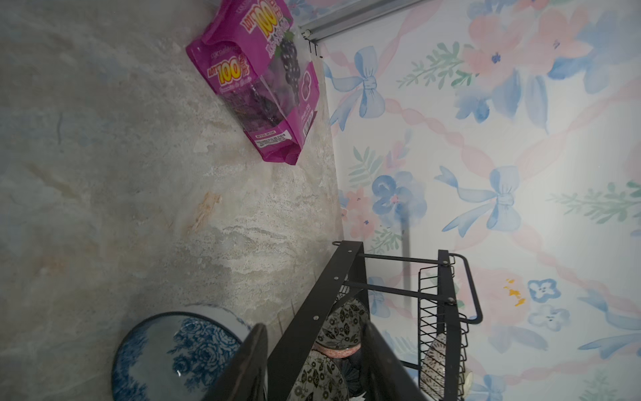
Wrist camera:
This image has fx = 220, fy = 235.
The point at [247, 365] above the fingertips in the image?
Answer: No.
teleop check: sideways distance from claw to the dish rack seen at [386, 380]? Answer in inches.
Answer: Right: 0.8in.
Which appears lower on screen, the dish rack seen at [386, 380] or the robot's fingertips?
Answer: The dish rack seen at [386, 380].
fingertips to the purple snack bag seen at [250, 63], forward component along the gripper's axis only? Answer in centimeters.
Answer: 18.6cm.
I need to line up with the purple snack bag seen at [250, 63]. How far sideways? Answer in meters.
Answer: Left: 0.062m.
